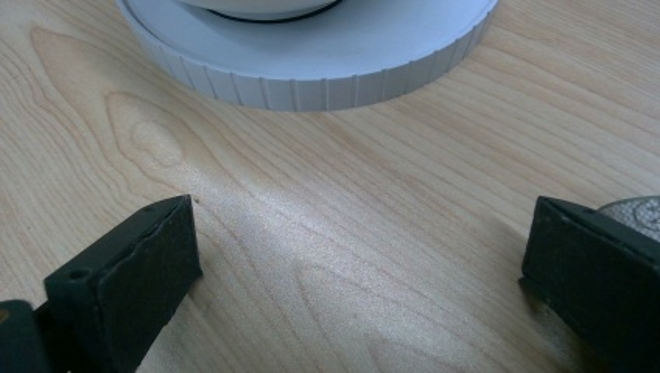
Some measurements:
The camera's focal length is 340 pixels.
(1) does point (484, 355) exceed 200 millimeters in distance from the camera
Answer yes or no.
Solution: no
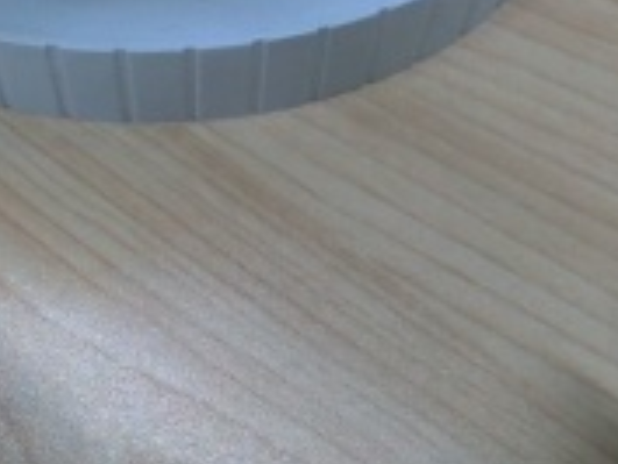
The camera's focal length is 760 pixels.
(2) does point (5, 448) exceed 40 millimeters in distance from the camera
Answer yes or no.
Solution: yes
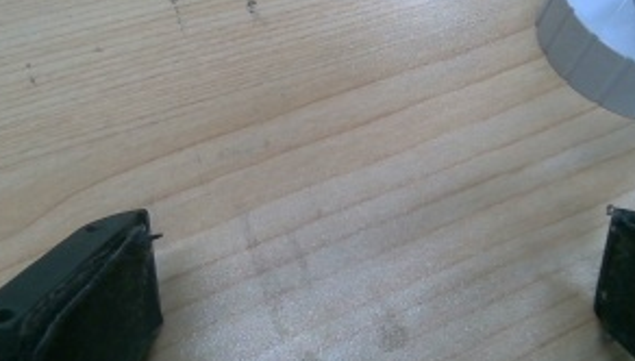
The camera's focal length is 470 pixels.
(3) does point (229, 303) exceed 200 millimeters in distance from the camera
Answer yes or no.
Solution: no
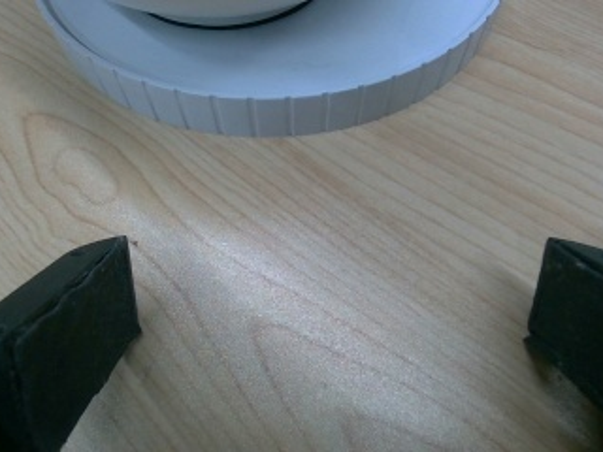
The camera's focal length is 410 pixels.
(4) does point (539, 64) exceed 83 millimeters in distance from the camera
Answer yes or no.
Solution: yes
